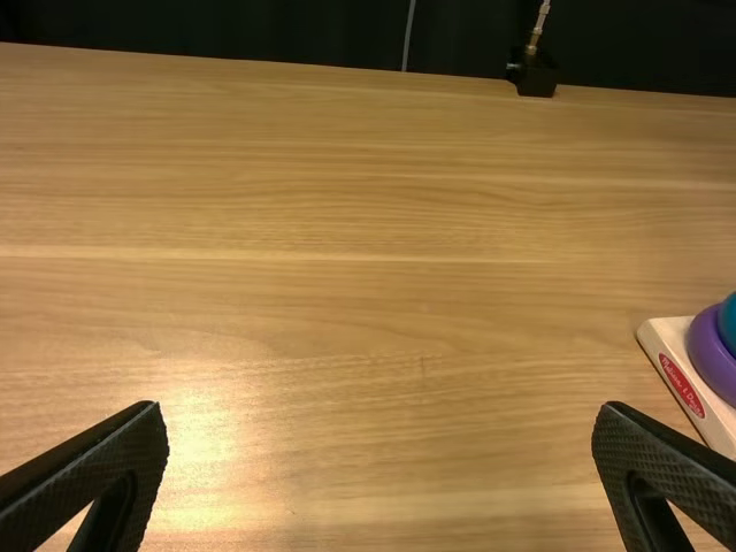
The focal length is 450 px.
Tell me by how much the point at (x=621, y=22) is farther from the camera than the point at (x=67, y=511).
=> The point at (x=621, y=22) is farther by 19.9 inches.
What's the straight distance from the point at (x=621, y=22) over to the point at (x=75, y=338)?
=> Best guess: 26.5 inches.
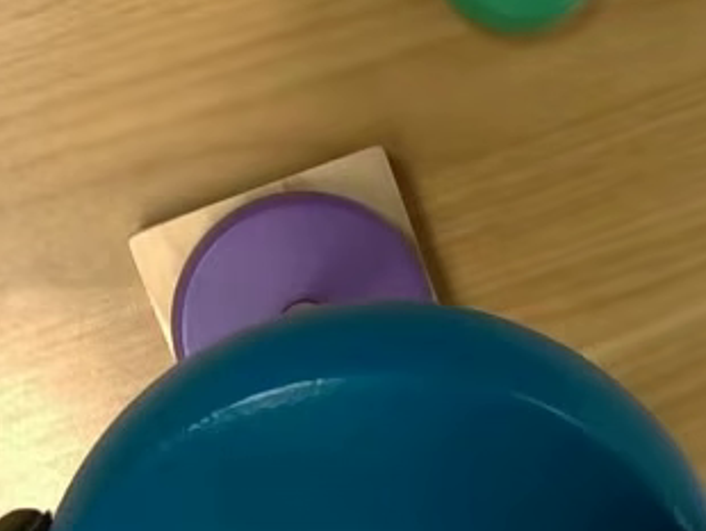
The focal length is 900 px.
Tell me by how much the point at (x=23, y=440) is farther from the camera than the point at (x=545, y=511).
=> The point at (x=23, y=440) is farther by 8.7 inches.
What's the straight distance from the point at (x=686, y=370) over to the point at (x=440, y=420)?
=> Best guess: 10.7 inches.
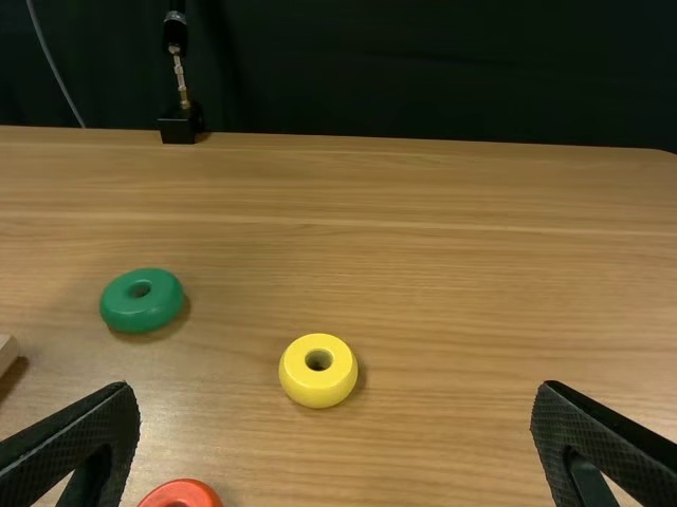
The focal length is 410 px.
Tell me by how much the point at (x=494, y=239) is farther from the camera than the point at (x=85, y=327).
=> The point at (x=494, y=239) is farther by 3.9 inches.
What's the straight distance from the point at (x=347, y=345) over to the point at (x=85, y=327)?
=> Best guess: 7.6 inches.
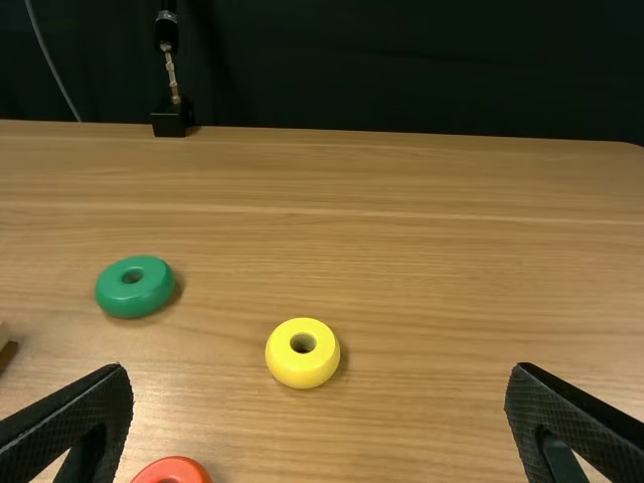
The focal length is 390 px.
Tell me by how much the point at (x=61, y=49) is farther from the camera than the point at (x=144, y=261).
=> The point at (x=61, y=49) is farther by 13.4 inches.
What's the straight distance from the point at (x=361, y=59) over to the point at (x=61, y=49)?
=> Best guess: 19.9 inches.
